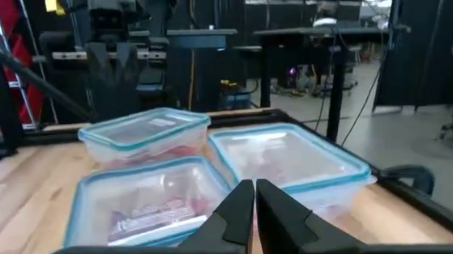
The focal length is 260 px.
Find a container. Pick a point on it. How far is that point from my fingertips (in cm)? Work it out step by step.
Where the fingertips would meet: at (255, 191), depth ≈ 10.9 cm
Container: at (157, 134), depth ≈ 47.2 cm
Ahead = object depth - fingertip depth = 47.2 - 10.9 = 36.3 cm
Right of the fingertips ≈ -14.0 cm
Down from the fingertips ≈ -4.0 cm
Straight-line distance = sqrt(ahead^2 + right^2 + down^2) = sqrt(36.3^2 + (-14.0)^2 + (-4.0)^2) = 39.1 cm
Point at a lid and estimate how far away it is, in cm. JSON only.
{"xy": [182, 192], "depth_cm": 34.4}
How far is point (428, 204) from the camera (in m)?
0.37
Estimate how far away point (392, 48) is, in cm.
133.1
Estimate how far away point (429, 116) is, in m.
3.48
